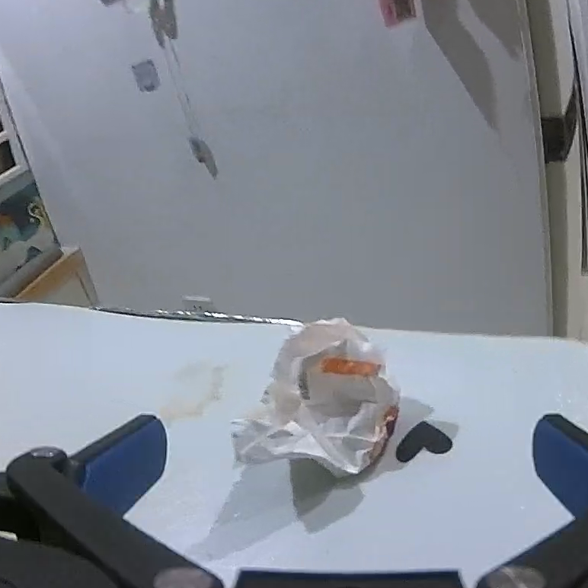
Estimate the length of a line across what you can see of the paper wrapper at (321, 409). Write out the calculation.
Physical size ≈ 6.6 cm
Edges: (272, 378), (383, 450)
Size in the image = √((383 − 272)² + (450 − 378)²) = 132 px
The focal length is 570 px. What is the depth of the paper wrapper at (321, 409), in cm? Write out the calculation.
Distance from the camera = focal length × physical size ÷ size in the image = 570 × 6.6 ÷ 132 = 28.5 cm
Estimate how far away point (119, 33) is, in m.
0.924
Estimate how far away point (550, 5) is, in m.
0.704
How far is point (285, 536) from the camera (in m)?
0.243
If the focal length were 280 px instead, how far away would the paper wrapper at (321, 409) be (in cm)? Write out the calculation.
Distance from the camera = focal length × physical size ÷ size in the image = 280 × 6.6 ÷ 132 = 14.0 cm
